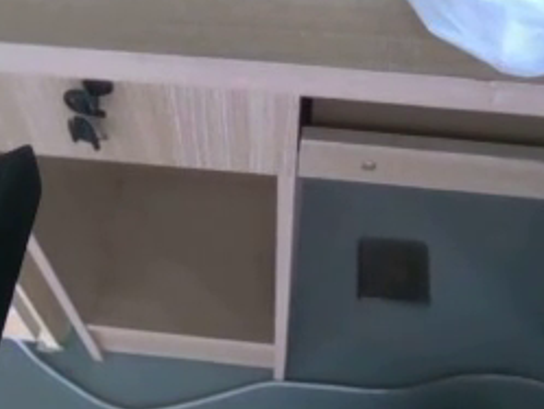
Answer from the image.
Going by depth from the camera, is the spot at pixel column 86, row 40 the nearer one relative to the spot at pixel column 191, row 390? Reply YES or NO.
YES

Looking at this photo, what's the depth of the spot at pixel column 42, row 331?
104.4 cm

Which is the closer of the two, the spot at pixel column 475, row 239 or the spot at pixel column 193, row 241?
the spot at pixel column 193, row 241

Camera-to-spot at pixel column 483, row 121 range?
54.8 cm

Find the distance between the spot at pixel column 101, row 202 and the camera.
102.2 cm

